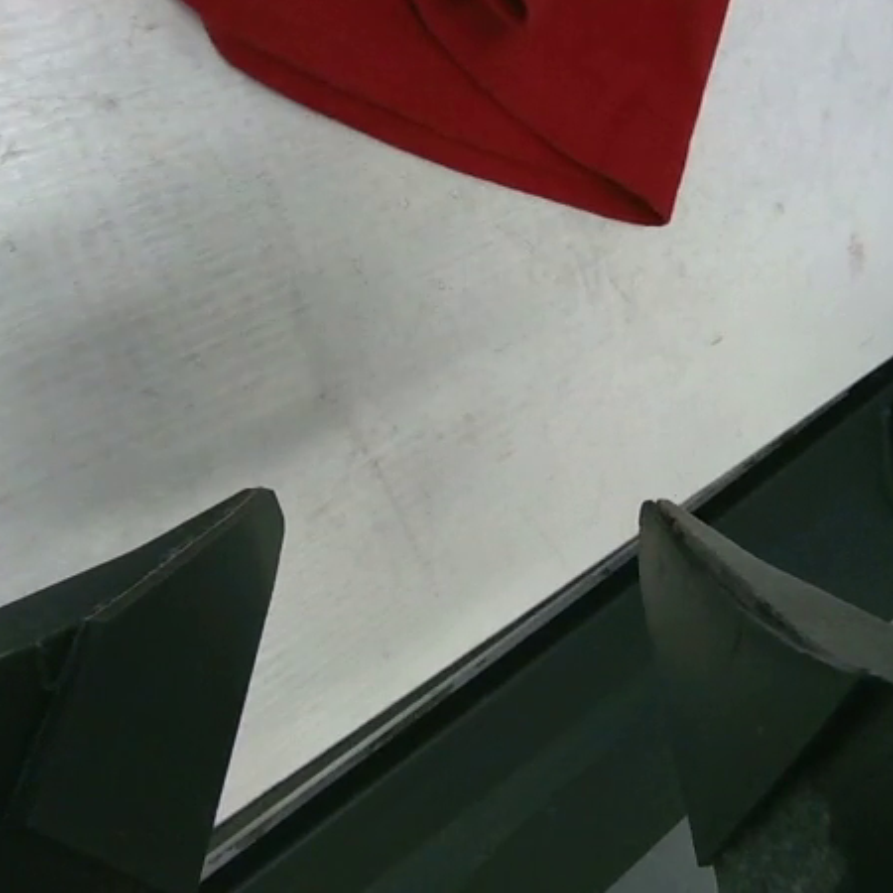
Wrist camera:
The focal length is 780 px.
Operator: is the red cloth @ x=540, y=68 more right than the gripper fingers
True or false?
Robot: True
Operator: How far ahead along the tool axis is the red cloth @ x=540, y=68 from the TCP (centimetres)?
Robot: 14.3 cm
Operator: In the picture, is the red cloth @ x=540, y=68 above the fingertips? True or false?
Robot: True
